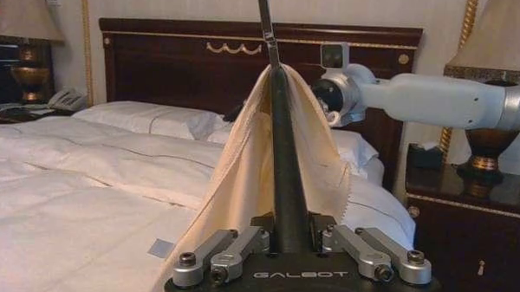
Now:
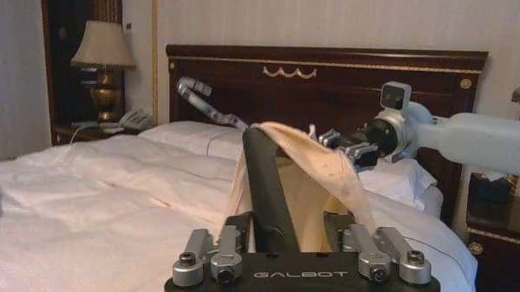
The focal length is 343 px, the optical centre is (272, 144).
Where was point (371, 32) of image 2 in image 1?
[314, 8]
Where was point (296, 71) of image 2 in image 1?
[241, 47]
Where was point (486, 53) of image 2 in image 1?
[421, 30]
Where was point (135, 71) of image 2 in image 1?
[64, 47]
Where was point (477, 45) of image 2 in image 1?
[412, 22]
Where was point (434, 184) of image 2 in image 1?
[376, 156]
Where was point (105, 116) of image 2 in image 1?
[31, 97]
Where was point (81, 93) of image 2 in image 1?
[1, 72]
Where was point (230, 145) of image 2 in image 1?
[175, 123]
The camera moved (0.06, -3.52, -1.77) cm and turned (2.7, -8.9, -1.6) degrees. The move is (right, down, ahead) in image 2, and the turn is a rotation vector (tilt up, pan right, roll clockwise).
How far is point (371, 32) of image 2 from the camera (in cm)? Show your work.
In image 1: (314, 8)
Lens distortion: small
Without the rotation = (314, 8) rotated by (-2.7, 8.9, 1.6) degrees = (372, 24)
Shift in y = 24 − 32 = -8 px, too small to triangulate
Depth by eye ≈ 178.0 cm
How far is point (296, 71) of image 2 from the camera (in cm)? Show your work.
In image 1: (241, 47)
Lens distortion: small
Without the rotation = (241, 47) rotated by (-2.7, 8.9, 1.6) degrees = (297, 64)
Shift in y = 64 − 71 = -7 px, too small to triangulate
Depth by eye ≈ 195.7 cm
